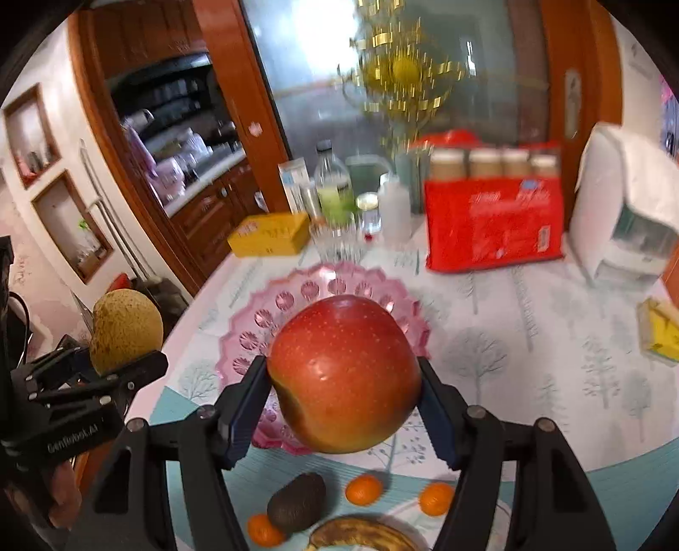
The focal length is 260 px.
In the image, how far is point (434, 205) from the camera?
36.3cm

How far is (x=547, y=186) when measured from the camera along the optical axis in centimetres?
30.8

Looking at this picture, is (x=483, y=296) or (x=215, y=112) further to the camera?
(x=215, y=112)

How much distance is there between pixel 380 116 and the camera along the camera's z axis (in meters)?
0.461

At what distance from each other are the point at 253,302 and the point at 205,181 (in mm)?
1245

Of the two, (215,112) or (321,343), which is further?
(215,112)

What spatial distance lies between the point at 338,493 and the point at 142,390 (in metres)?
0.422

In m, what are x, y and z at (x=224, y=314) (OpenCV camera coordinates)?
(-0.227, 0.045, 0.473)

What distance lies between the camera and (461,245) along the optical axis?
37.6 cm

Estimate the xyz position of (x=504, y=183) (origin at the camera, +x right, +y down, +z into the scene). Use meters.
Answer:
(0.254, -0.169, 0.319)

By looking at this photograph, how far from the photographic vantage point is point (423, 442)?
0.848ft

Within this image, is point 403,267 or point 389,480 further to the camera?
point 403,267

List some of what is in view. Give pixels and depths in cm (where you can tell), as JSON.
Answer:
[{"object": "dark avocado", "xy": [297, 500], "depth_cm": 19.9}, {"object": "red apple", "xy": [343, 373], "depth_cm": 8.3}, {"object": "browned banana", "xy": [361, 536]}]

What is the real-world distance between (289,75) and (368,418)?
0.632m

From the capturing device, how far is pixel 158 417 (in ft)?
1.106

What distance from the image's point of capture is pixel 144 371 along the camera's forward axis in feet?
0.399

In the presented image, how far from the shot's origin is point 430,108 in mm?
396

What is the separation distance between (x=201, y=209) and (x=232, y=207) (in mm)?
263
